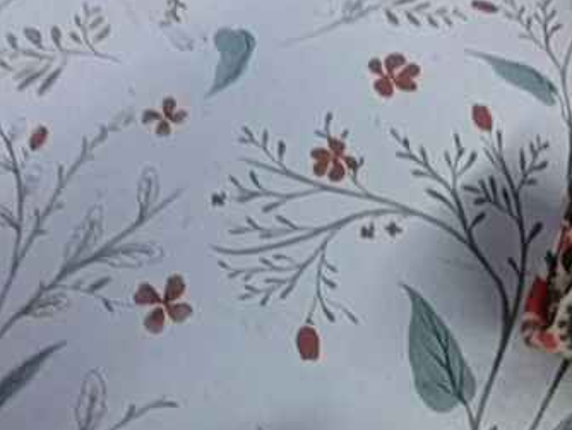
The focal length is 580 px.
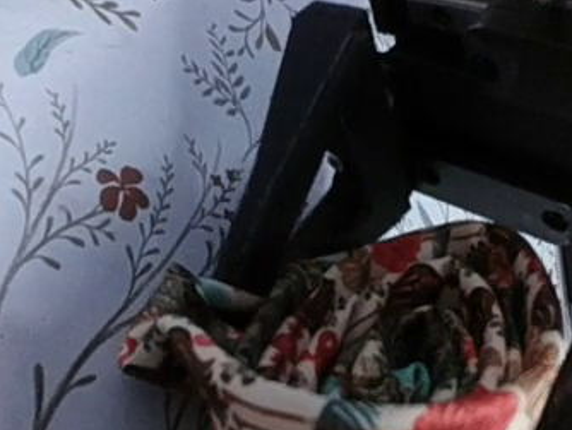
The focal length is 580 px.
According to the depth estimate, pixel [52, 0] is five inches from the camera.
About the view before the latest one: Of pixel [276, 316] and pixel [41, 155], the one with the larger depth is pixel [41, 155].
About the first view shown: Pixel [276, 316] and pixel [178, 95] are three inches apart.
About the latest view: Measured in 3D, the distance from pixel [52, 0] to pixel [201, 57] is two inches.
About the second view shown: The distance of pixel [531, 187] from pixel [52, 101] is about five inches.
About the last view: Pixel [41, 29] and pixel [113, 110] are one inch apart.
